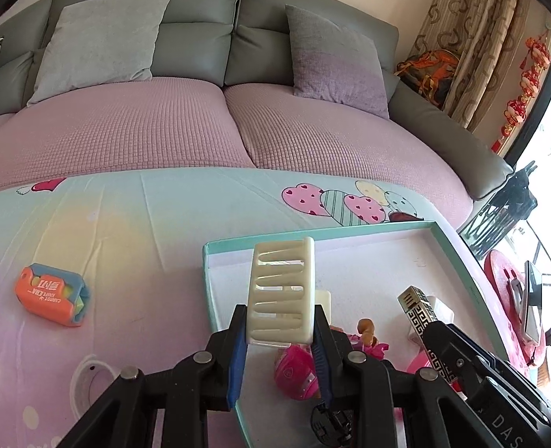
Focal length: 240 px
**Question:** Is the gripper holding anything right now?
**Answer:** Yes, it has a cream-coloured plastic piece with slots in it between its black fingers.

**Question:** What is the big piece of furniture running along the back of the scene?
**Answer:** It's a sofa with pink ribbed seats and a grey-green back.

**Question:** From where this photo was taken, how far away is the teal-rimmed tray @ 451,251? Answer in mm. Return JSON.
**Answer:** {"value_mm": 251}

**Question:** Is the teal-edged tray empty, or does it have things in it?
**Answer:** It has things in it, including some bright pink objects.

**Question:** distance the cream slotted clip @ 282,293 and point 137,359
Answer in mm. Return JSON.
**Answer:** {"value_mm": 113}

**Question:** The teal-rimmed tray @ 451,251 is how far from point 356,230? Answer in mm. Return JSON.
**Answer:** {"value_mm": 153}

